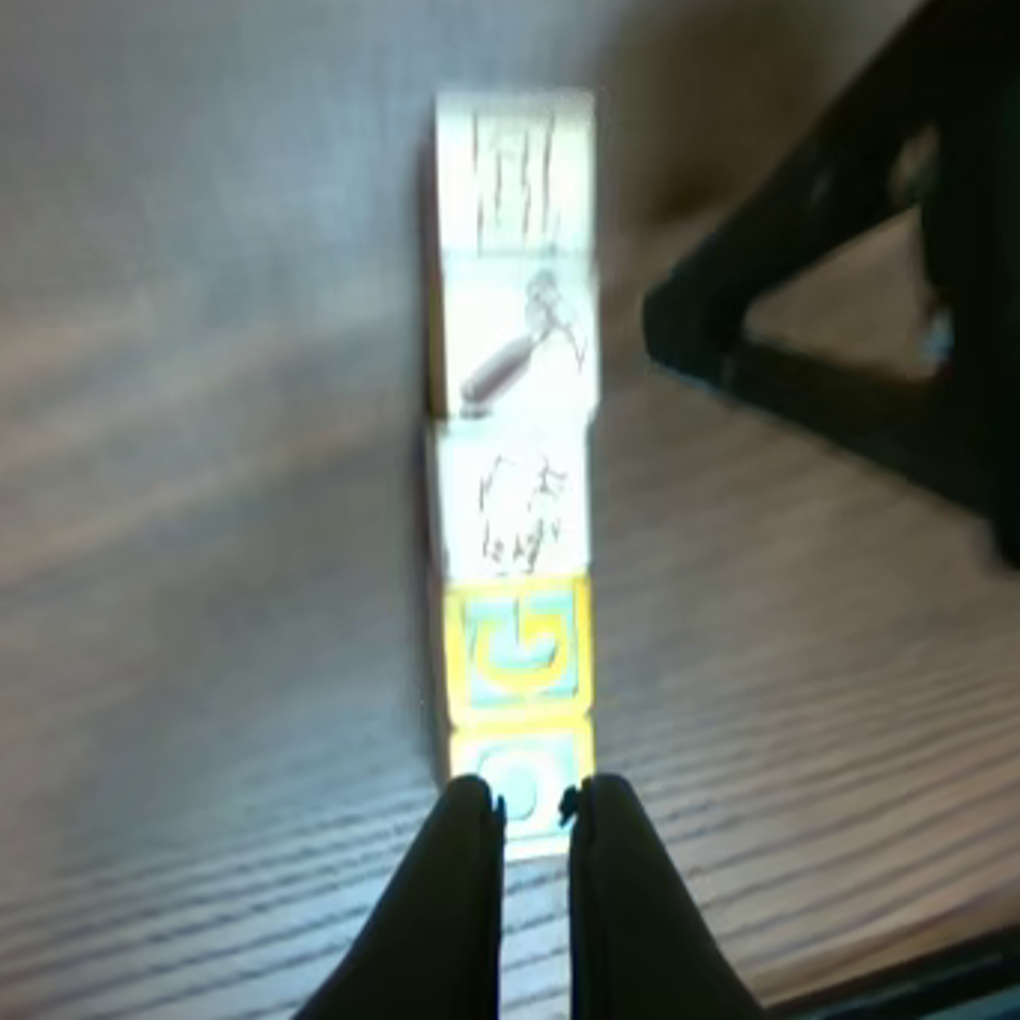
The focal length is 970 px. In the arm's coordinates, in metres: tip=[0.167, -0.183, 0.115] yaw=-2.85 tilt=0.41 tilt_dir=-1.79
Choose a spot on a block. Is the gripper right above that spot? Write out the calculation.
Block: at (514, 618)
Going straight down, the gripper lands at: (408, 579)
Error right in the image ≈ 0.018 m
Error up in the image ≈ -0.002 m
Image right, in the arm's axes = (cos(yaw), sin(yaw)) = (cos(-2.85), sin(-2.85)) = (-0.958, -0.287)
Image up, in the arm's axes = (-sin(yaw), cos(yaw)) = (0.287, -0.958)
Move = error right × image right + error up × image up = 0.018 × (-0.958, -0.287) + (-0.002) × (0.287, -0.958) = (-0.018, -0.003) m
New position = tip + move = (0.167, -0.183) + (-0.018, -0.003) = (0.149, -0.186) m
Length of the move = √((-0.018)² + (-0.003)²) = 0.018 m
Lined up (within 0.02 m)? 0.018 < 0.02, so yes
